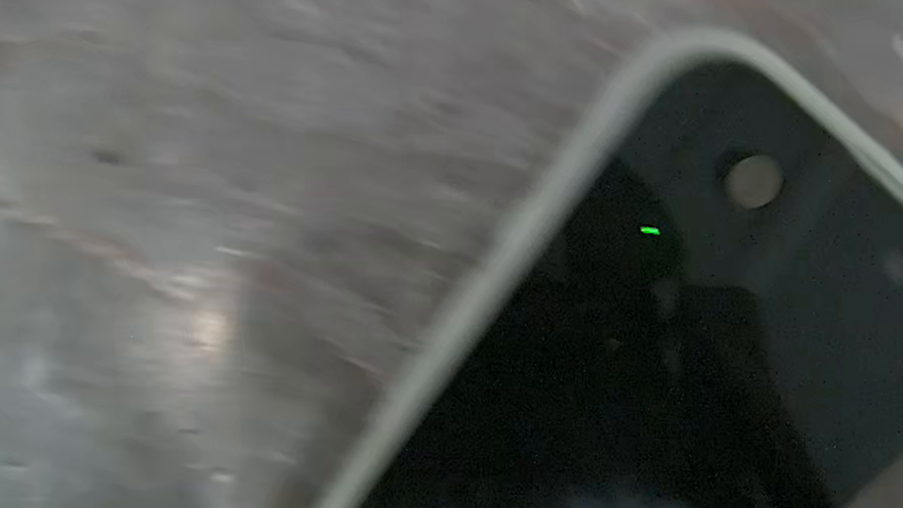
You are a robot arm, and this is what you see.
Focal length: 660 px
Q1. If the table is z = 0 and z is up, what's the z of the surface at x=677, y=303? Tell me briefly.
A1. The surface at x=677, y=303 is 0.000 metres above the table.

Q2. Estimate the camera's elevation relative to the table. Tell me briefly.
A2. The camera is 0.094 metres above the table.

